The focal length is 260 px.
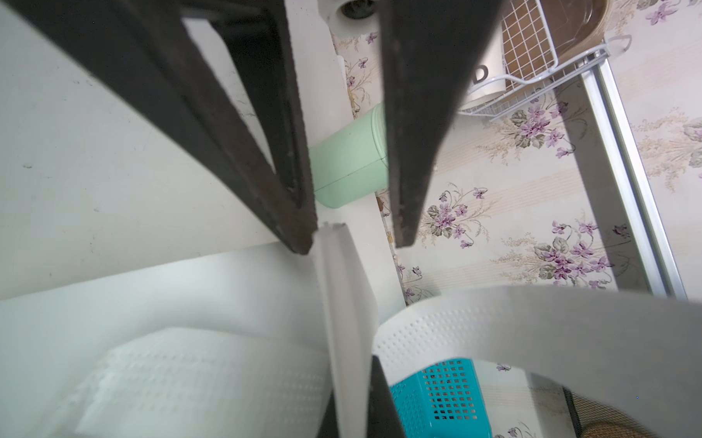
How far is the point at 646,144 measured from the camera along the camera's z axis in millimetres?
361

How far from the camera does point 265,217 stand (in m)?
0.073

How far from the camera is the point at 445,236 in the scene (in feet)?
1.746

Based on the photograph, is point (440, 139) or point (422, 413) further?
point (422, 413)

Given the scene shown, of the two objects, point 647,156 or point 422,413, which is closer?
point 647,156

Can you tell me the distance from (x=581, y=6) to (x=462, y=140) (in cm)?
22.5

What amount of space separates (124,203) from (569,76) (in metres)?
0.539

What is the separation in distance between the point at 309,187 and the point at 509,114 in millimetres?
489

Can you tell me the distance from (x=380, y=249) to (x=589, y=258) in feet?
1.123

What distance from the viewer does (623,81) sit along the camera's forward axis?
1.199ft

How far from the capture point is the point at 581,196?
0.409 metres

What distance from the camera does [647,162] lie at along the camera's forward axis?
14.28 inches

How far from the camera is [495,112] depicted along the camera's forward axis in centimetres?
42.4

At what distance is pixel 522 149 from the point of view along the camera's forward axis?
0.445m

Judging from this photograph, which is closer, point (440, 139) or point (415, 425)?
point (440, 139)

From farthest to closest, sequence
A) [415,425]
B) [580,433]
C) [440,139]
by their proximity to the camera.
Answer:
[415,425]
[580,433]
[440,139]

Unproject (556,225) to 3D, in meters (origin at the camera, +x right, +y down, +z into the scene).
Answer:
(0.346, 0.011, 0.431)

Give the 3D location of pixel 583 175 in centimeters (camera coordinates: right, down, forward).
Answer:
(36.8, -6.4, 40.4)

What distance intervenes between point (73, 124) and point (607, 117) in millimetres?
591

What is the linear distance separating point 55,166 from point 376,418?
0.925 ft

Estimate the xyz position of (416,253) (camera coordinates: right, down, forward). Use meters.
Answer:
(0.145, 0.069, 0.568)

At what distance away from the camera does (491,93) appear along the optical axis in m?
0.317

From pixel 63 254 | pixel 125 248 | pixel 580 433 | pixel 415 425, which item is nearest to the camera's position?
pixel 63 254
